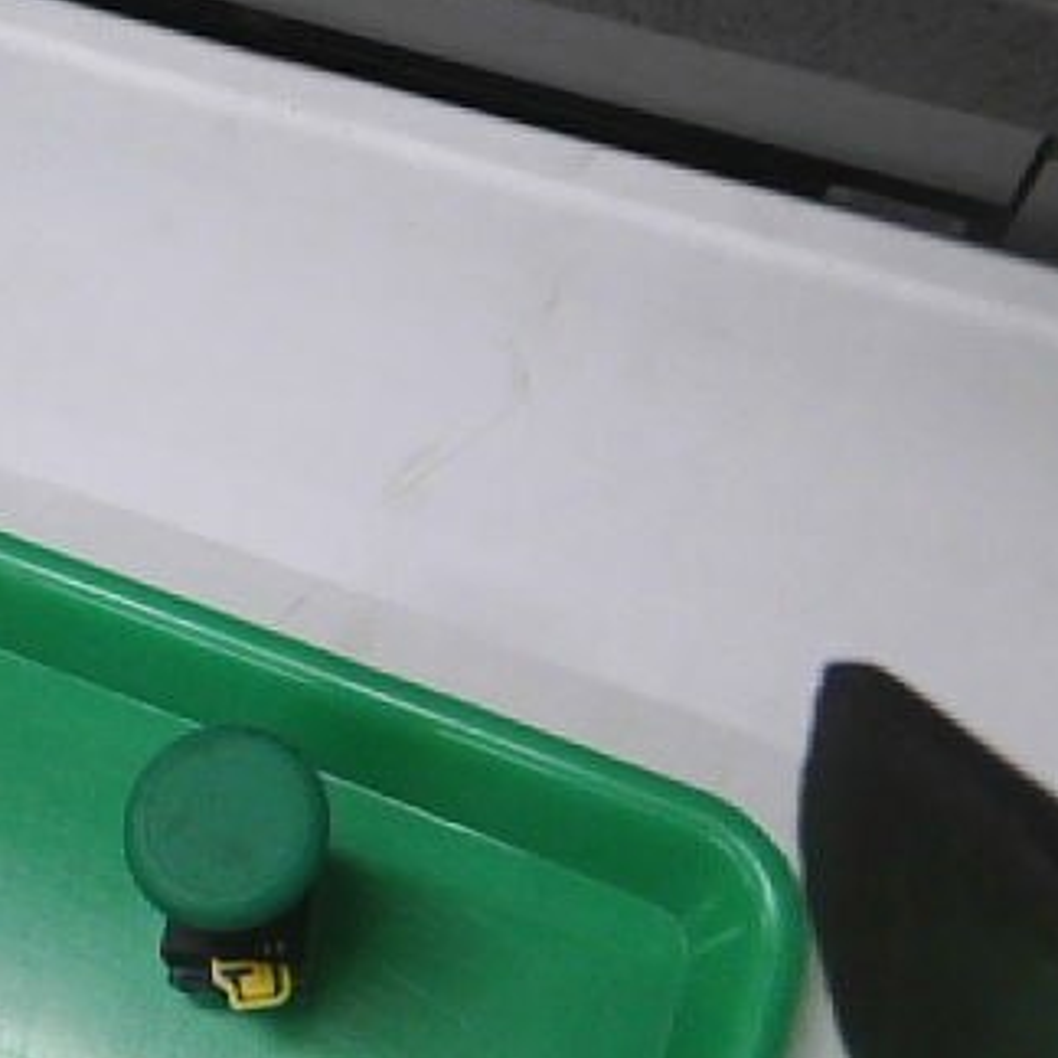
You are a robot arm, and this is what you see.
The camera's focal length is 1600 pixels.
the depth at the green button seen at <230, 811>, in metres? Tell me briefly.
Looks like 0.300 m.
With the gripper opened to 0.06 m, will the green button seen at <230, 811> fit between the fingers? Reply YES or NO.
YES
